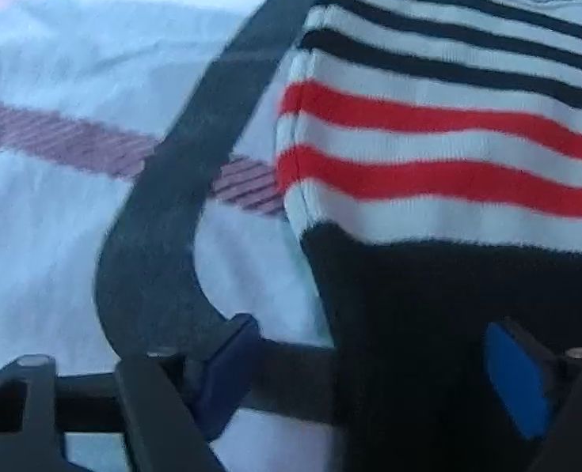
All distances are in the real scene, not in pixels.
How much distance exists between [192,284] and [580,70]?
195 mm

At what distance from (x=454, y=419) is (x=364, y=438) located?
2.3 cm

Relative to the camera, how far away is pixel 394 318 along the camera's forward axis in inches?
6.06

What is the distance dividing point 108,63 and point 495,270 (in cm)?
15.9

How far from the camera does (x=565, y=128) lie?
209mm

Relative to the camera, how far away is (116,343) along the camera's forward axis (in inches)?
5.81

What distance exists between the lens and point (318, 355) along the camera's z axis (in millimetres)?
152

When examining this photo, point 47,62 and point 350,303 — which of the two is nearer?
point 350,303

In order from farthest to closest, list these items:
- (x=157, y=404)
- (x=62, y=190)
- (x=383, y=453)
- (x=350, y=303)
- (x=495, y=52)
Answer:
(x=495, y=52) > (x=62, y=190) > (x=350, y=303) > (x=383, y=453) > (x=157, y=404)

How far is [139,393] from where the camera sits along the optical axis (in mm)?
87

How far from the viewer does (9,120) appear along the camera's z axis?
19.1 centimetres

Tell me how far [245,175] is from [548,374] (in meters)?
0.116

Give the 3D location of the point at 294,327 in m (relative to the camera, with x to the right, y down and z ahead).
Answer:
(0.001, 0.024, 0.156)

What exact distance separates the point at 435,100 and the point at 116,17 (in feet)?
0.458

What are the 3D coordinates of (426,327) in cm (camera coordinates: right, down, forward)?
(3.6, 2.5, 15.3)

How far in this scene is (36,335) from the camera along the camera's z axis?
0.147 m

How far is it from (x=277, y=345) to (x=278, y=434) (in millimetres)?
24

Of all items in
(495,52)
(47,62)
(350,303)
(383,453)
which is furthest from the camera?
(495,52)

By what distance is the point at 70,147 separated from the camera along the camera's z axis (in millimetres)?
185

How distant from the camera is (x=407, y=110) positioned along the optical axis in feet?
0.685

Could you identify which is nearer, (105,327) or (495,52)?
(105,327)

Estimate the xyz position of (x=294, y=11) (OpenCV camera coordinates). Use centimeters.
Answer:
(0.0, -9.8, 24.5)

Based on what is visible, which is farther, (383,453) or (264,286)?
(264,286)
